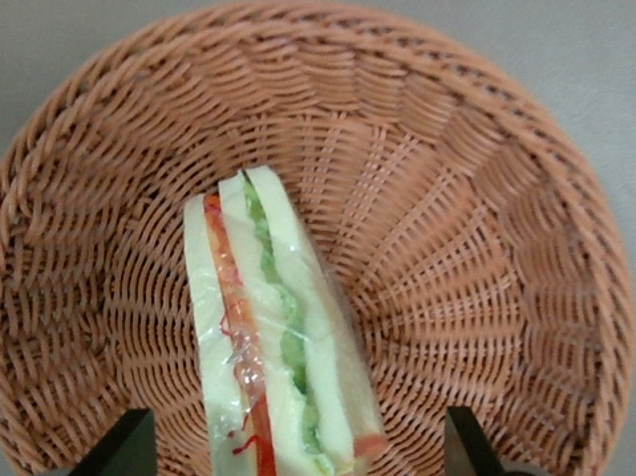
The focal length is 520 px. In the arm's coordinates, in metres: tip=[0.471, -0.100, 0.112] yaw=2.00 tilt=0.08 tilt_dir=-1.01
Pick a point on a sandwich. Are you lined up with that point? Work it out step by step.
Sandwich: pixel (275, 371)
Going straight down, the gripper lands at: (335, 383)
Error right in the picture ≈ -0.021 m
Error up in the picture ≈ 0.004 m
Picture right, in the arm's axes = (cos(yaw), sin(yaw)) = (cos(2.00), sin(2.00)) = (-0.416, 0.909)
Picture up, in the arm's axes = (-sin(yaw), cos(yaw)) = (-0.909, -0.416)
Move = error right × picture right + error up × picture up = -0.021 × (-0.416, 0.909) + 0.004 × (-0.909, -0.416) = (0.005, -0.021) m
Goal = tip + move = (0.471, -0.100) + (0.005, -0.021) = (0.476, -0.121) m
Distance to move = √(0.005² + (-0.021)²) = 0.022 m
Lined up (within 0.02 m)? 0.022 ≥ 0.02, so no
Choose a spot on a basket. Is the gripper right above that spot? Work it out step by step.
Basket: pixel (493, 227)
Going straight down, the gripper lands at: (335, 383)
Error right in the picture ≈ 0.068 m
Error up in the picture ≈ 0.045 m
Picture right, in the arm's axes = (cos(yaw), sin(yaw)) = (cos(2.00), sin(2.00)) = (-0.416, 0.909)
Picture up, in the arm's axes = (-sin(yaw), cos(yaw)) = (-0.909, -0.416)
Move = error right × picture right + error up × picture up = 0.068 × (-0.416, 0.909) + 0.045 × (-0.909, -0.416) = (-0.069, 0.043) m
Goal = tip + move = (0.471, -0.100) + (-0.069, 0.043) = (0.402, -0.057) m
Distance to move = √((-0.069)² + 0.043²) = 0.081 m
Lined up (within 0.02 m)? 0.081 ≥ 0.02, so no
